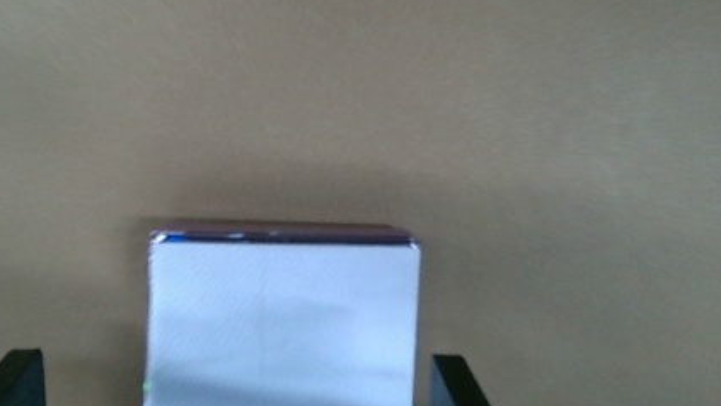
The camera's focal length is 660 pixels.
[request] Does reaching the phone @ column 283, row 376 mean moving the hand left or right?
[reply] Right
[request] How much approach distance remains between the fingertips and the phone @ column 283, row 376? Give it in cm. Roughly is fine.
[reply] About 2 cm
